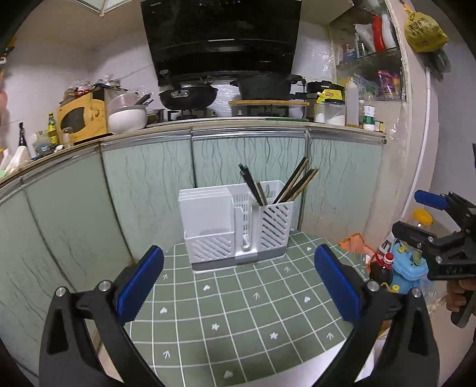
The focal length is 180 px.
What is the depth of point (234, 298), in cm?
33.7
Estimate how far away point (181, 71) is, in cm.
94.2
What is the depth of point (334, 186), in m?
0.729
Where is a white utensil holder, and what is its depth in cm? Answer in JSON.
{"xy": [258, 235], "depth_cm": 39.6}
